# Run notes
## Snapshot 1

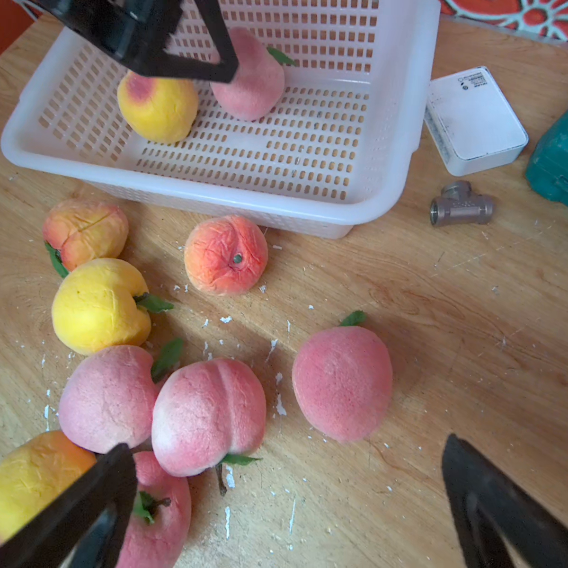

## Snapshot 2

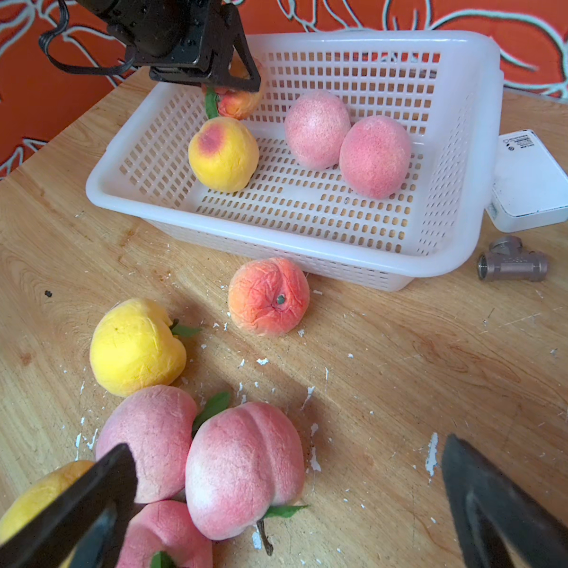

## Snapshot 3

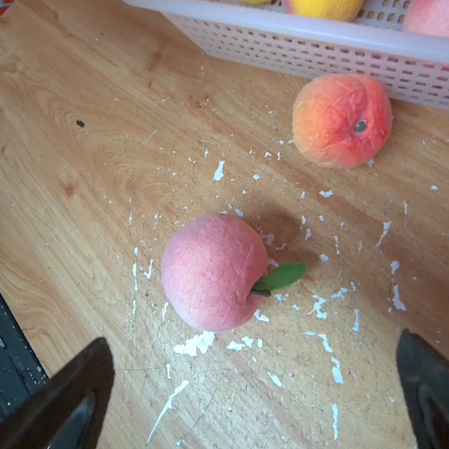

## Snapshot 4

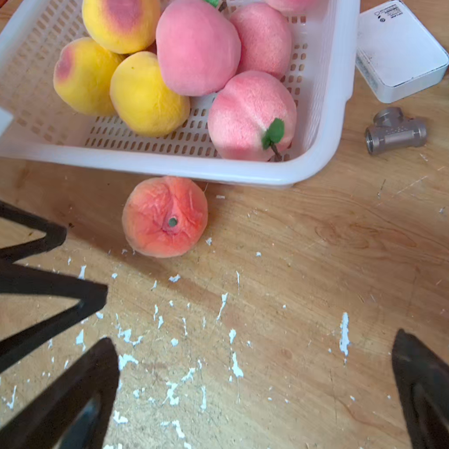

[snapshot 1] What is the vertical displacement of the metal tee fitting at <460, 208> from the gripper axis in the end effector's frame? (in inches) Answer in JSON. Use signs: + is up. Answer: {"up_in": 0.5}
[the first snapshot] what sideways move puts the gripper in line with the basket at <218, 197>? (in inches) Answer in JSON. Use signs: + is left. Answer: {"left_in": 2.1}
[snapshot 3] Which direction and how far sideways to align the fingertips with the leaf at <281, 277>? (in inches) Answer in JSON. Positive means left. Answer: {"left_in": -0.7}
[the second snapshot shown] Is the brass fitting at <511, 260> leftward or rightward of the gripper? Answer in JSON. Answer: {"answer": "right"}
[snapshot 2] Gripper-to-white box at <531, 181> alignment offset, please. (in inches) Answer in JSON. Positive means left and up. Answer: {"left_in": -9.3, "up_in": 1.1}
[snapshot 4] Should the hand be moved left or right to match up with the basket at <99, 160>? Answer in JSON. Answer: {"answer": "left"}
